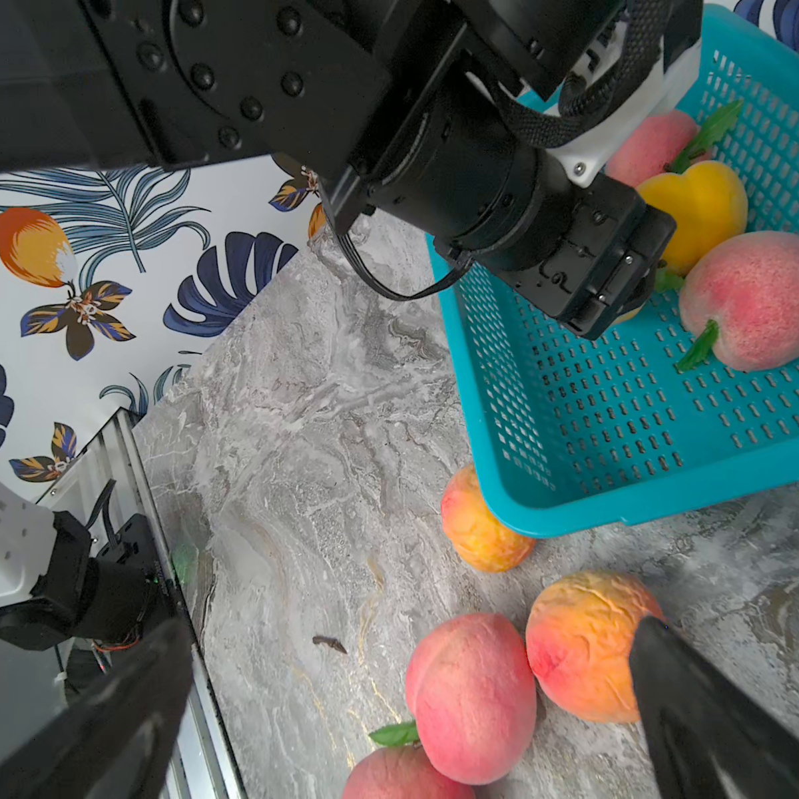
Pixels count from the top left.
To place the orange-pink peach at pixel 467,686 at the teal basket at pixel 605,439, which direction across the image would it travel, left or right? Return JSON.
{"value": "right"}
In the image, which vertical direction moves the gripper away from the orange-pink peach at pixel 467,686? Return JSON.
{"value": "up"}
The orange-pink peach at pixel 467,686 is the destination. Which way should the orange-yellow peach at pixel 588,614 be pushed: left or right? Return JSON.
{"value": "left"}
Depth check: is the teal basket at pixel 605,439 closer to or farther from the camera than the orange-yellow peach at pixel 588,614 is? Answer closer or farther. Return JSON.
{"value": "farther"}
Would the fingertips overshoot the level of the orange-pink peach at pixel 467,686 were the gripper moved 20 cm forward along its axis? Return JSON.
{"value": true}
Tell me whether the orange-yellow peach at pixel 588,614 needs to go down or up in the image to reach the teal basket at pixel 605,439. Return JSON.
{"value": "up"}
